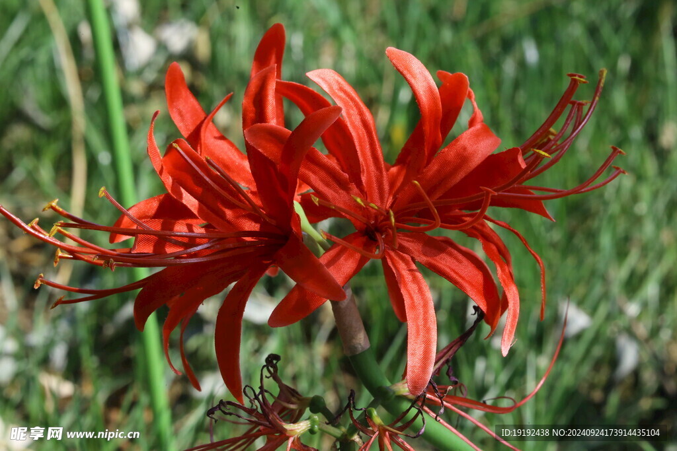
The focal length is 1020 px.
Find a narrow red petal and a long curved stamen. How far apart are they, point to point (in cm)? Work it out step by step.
Narrow red petal: pixel (416, 320), depth ≈ 26.6 cm
Long curved stamen: pixel (170, 232), depth ≈ 27.7 cm
Gap in the image plane ≈ 7.0 cm
Depth gap = 27.7 - 26.6 = 1.1 cm
Straight-line distance = sqrt(gap in the image plane^2 + depth gap^2) = sqrt(7.0^2 + 1.1^2) = 7.1 cm
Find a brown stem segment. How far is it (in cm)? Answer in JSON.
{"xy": [350, 324], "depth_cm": 28.6}
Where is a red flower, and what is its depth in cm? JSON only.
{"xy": [419, 199], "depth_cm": 28.0}
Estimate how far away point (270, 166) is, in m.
0.273
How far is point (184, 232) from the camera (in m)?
0.283
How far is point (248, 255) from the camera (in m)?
0.281
